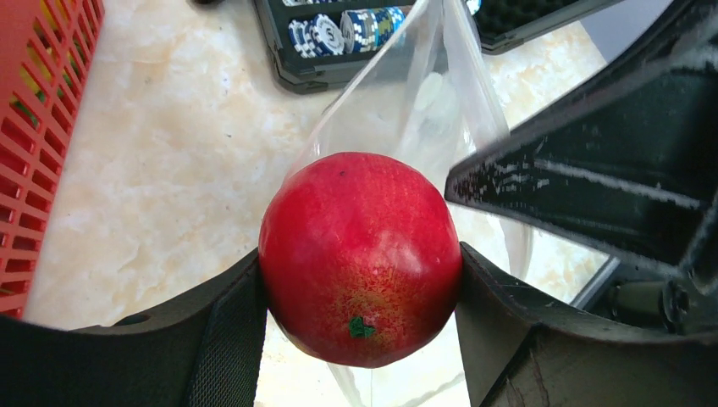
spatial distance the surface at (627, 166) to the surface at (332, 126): 285 mm.
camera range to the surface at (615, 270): 449 mm.
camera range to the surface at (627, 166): 116 mm.
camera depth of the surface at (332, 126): 368 mm.
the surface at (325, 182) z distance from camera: 116 mm.
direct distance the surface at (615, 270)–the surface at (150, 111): 542 mm.
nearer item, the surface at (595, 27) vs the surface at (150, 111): The surface at (150, 111).
